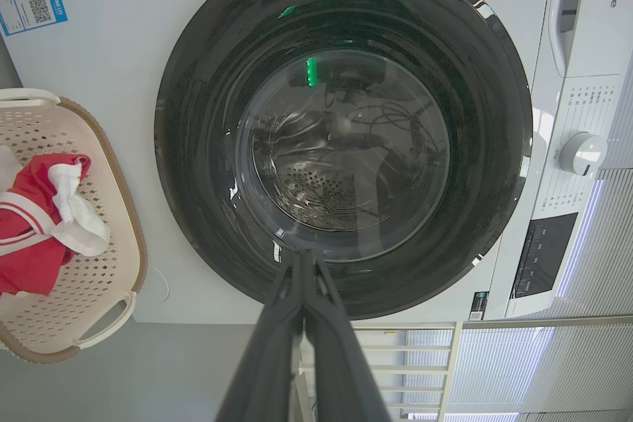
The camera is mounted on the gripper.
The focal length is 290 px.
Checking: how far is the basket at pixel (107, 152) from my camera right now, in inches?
About 15.7 inches
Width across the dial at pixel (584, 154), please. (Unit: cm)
About 5.0 centimetres
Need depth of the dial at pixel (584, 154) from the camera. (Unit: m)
About 0.346 metres
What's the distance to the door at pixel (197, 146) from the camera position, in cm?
About 36.6 centimetres
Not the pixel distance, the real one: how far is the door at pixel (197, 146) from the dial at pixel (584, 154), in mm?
About 479 millimetres
